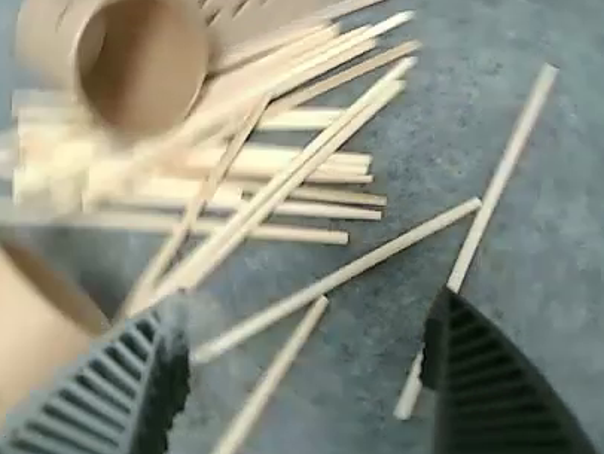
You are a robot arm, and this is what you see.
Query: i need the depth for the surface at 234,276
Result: 328 millimeters.
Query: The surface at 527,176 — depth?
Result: 337 millimeters.
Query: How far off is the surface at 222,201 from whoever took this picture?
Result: 339 millimeters.
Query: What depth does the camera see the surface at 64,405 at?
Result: 95 millimeters.
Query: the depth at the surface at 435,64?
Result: 369 millimeters.
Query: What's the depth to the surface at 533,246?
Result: 322 millimeters.
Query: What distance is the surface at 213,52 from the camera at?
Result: 367 millimeters.
